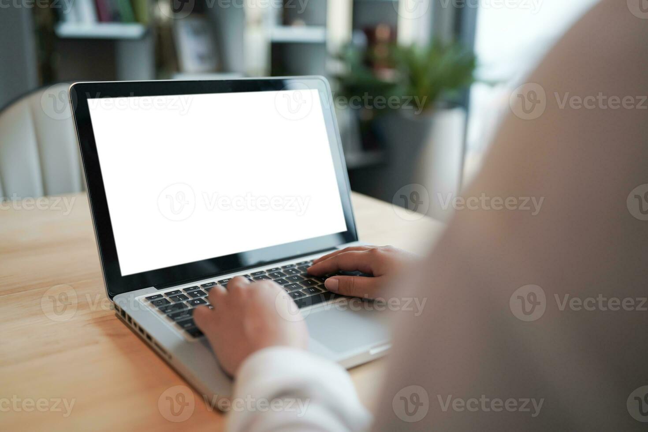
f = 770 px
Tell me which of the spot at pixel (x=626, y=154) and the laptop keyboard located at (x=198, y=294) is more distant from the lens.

It would be the laptop keyboard located at (x=198, y=294).

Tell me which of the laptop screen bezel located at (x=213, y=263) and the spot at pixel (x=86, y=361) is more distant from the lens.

It would be the laptop screen bezel located at (x=213, y=263).

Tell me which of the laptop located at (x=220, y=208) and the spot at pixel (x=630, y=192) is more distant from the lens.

It would be the laptop located at (x=220, y=208).

